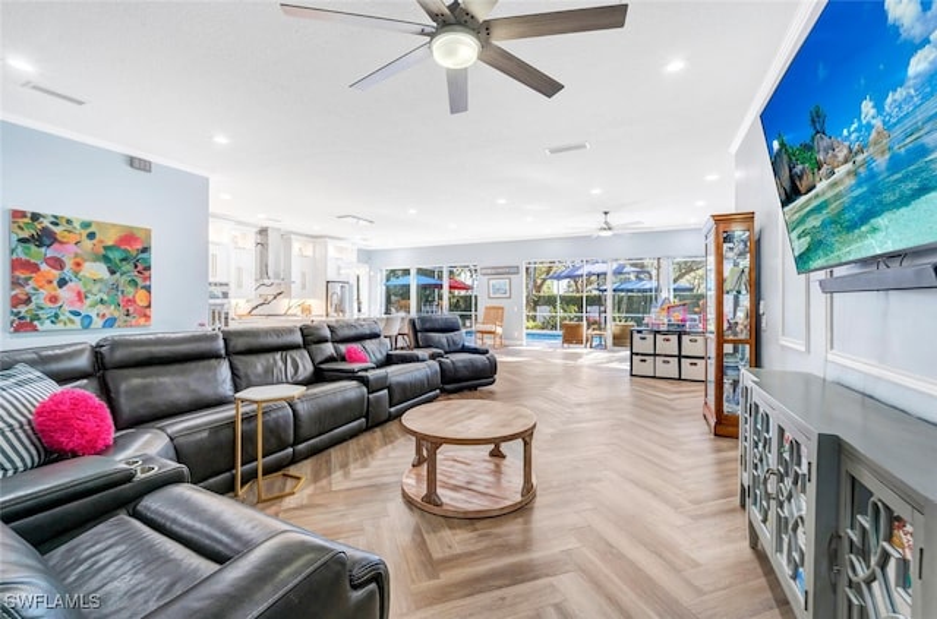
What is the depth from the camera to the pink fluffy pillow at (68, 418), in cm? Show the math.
Edge pixels: (32, 422), (114, 422)
Real size across the view ≈ 35.8 cm
Size in pixels = 114 - 32 = 82 px
Focal length ≈ 400 px
Depth = focal length * real size / size in pixels = 400 * 35.8 / 82 = 174.6 cm
